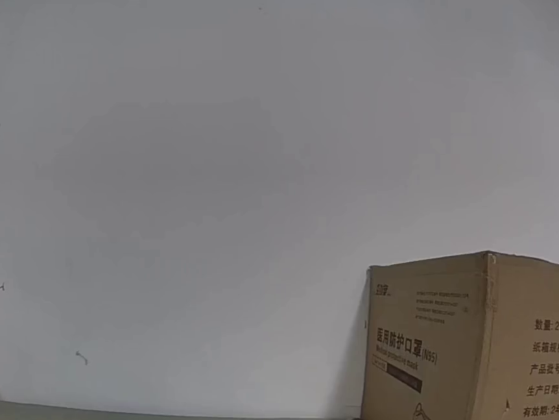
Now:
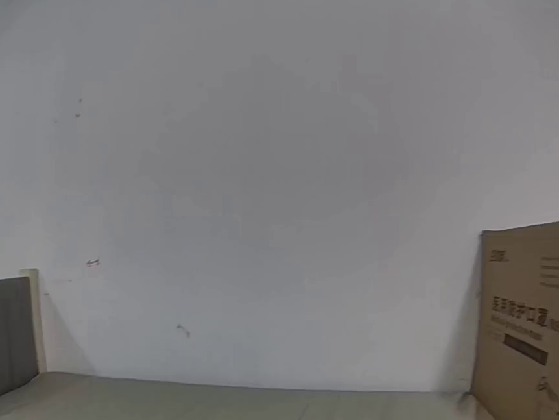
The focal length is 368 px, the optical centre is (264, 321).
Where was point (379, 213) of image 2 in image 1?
[270, 248]
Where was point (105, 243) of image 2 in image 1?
[11, 269]
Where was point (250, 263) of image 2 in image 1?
[145, 294]
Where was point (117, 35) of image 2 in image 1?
[41, 61]
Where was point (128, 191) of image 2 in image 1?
[35, 218]
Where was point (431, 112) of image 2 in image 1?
[327, 153]
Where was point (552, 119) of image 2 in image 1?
[449, 159]
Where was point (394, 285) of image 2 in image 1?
[282, 317]
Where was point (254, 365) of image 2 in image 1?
[149, 393]
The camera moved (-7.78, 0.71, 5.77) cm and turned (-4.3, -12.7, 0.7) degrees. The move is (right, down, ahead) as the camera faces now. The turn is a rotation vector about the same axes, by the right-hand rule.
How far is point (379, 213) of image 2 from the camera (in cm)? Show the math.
Same point in image 1: (270, 248)
Lens distortion: too large to triangulate
Depth by eye ≈ 100.6 cm
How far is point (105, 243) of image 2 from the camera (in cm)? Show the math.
Same point in image 1: (11, 269)
Lens distortion: too large to triangulate
Depth by eye ≈ 114.9 cm
